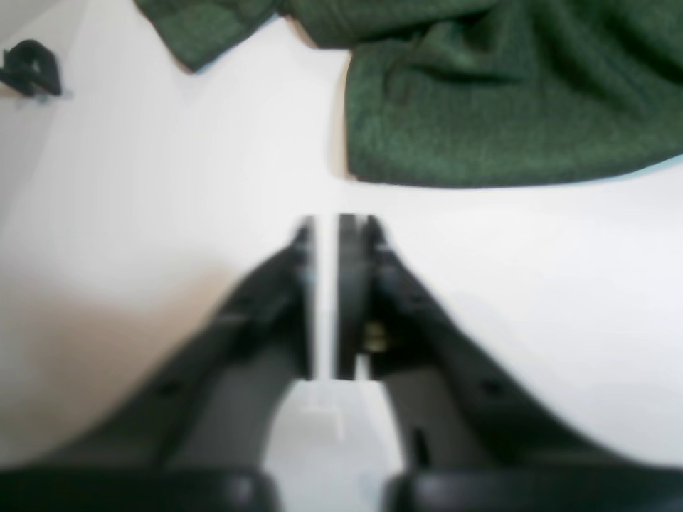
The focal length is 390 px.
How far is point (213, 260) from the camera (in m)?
0.217
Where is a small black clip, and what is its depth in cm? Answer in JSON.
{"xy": [27, 68], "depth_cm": 25.1}
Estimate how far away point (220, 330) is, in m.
0.075
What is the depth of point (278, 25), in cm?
22.2
